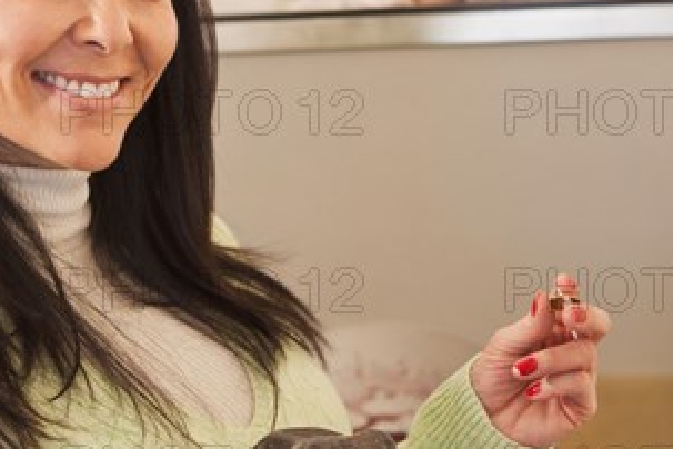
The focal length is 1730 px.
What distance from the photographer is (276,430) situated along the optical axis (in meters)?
1.42

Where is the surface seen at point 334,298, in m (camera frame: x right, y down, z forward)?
(0.00, 0.09, 2.20)

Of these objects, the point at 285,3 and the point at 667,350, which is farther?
the point at 285,3

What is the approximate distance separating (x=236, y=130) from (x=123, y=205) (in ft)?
2.34

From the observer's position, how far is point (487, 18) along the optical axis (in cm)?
215

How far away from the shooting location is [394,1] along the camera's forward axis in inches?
93.4

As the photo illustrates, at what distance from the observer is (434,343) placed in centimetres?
220

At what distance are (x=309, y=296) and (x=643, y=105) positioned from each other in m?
0.48

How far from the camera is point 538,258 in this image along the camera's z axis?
2.17 metres

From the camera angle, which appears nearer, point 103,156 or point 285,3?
point 103,156

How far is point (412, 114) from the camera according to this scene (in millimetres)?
2191

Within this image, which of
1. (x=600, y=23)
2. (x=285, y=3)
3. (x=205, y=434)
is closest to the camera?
(x=205, y=434)

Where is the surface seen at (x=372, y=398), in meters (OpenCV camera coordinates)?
(0.05, 0.22, 2.22)

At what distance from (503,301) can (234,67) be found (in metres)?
0.45

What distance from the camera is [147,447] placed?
4.30 ft

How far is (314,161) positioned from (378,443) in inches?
36.3

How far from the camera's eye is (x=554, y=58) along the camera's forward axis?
2.16 metres

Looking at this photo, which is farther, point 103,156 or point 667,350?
point 667,350

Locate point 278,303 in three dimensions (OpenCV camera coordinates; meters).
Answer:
(-0.05, 0.07, 1.59)

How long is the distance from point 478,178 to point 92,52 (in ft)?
2.94

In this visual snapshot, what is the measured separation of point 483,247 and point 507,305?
8 centimetres

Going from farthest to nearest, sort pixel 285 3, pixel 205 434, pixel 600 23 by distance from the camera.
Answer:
pixel 285 3, pixel 600 23, pixel 205 434

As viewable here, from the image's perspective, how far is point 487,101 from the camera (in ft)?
7.13
